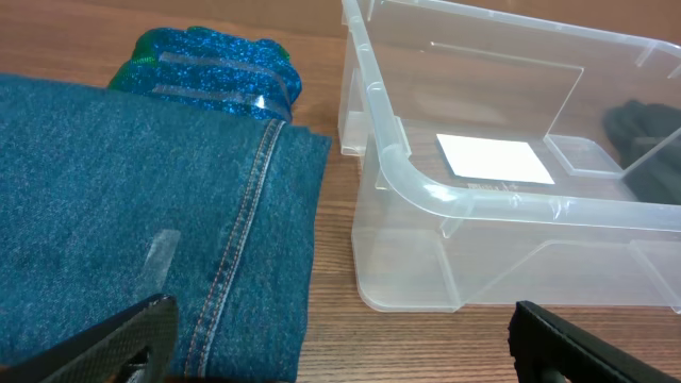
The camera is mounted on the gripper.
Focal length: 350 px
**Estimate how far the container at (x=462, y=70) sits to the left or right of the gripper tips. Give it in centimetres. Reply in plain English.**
Should be 12.9 cm right.

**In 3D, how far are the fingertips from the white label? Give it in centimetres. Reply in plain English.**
Something like 34.4 cm.

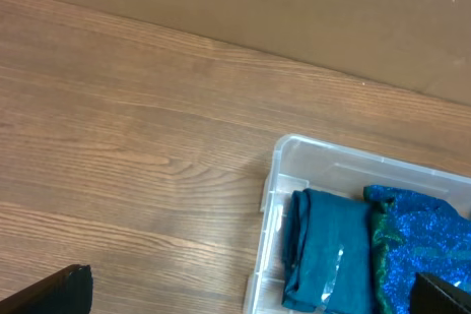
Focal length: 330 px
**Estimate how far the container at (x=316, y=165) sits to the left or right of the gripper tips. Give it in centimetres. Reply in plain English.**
Should be 10.0 cm right.

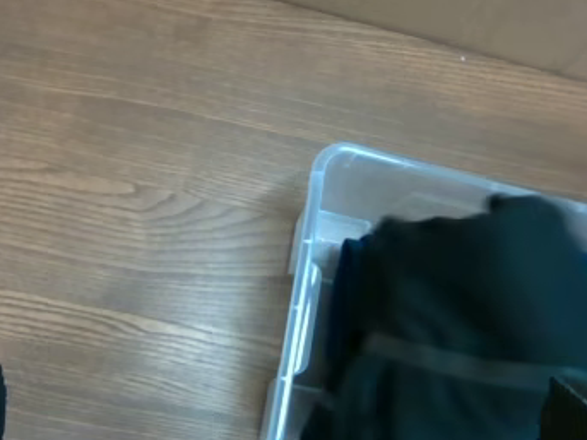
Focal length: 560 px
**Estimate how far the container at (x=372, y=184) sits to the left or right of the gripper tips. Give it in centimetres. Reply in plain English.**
Should be 8.7 cm right.

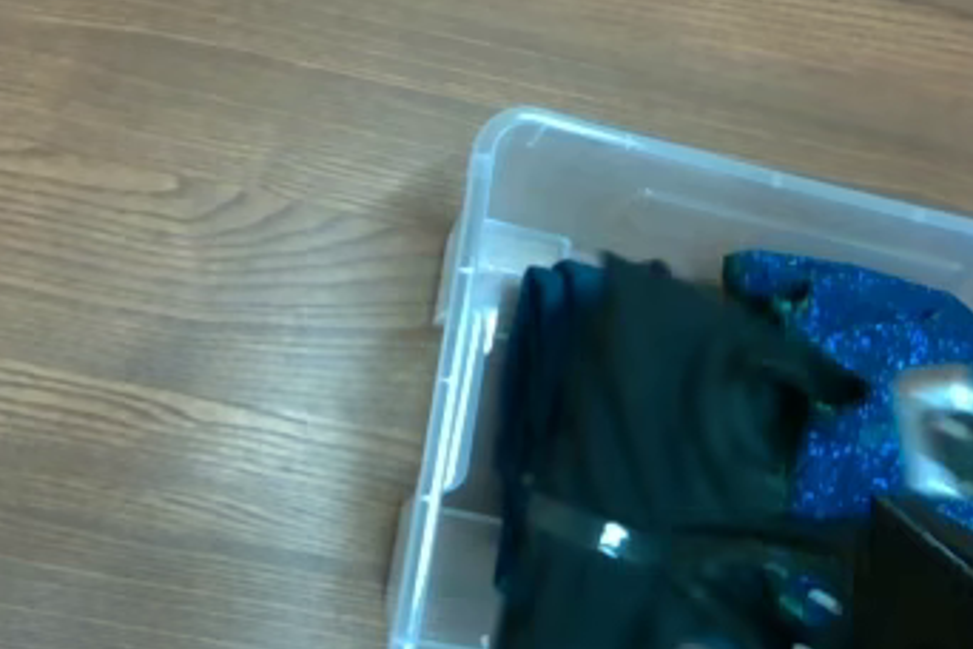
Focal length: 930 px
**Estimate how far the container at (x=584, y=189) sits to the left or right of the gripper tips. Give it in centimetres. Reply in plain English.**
Should be 9.5 cm right.

